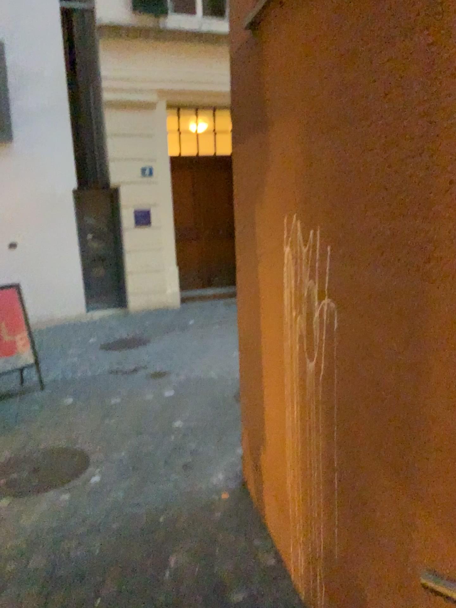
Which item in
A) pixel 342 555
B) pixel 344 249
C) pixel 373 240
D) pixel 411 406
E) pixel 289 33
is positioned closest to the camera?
pixel 411 406

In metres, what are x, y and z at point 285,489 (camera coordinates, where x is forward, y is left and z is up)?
(2.30, -0.26, -0.87)

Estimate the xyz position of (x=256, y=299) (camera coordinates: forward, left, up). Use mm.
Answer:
(2484, -145, -10)

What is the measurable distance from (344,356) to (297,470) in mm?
756

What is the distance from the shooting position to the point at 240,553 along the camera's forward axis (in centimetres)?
252

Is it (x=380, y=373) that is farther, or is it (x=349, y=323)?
(x=349, y=323)

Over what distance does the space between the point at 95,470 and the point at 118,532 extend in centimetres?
76

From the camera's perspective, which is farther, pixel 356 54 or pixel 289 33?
pixel 289 33

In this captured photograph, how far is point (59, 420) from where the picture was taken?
439cm

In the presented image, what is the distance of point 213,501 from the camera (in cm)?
298

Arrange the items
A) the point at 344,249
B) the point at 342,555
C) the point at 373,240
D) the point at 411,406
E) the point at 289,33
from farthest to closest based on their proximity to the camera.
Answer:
the point at 289,33, the point at 342,555, the point at 344,249, the point at 373,240, the point at 411,406

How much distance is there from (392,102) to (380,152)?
12 cm

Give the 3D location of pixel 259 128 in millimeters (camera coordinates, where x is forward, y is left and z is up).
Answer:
(2256, -142, 753)

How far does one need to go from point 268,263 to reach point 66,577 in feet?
5.81

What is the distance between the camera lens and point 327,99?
1.55 meters

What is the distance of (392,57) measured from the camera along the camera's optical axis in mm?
1203

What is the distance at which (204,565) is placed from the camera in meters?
2.45

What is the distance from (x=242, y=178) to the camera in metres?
2.52

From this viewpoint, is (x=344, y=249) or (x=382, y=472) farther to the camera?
(x=344, y=249)

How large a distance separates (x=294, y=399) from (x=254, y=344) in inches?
22.8

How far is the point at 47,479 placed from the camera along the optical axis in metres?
3.35

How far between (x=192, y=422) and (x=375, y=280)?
3043 mm

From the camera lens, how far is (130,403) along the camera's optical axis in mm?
4641
